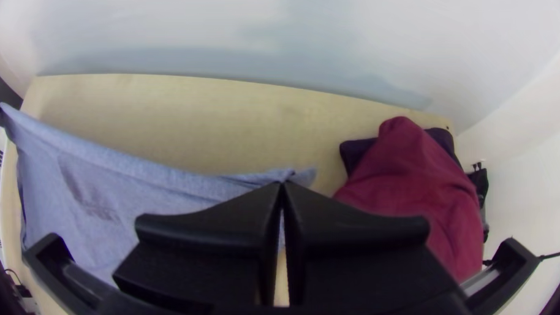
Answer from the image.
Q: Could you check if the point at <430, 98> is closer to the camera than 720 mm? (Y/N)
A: Y.
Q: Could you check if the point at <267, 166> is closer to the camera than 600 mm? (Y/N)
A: Y.
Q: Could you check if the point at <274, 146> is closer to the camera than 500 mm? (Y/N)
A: Y.
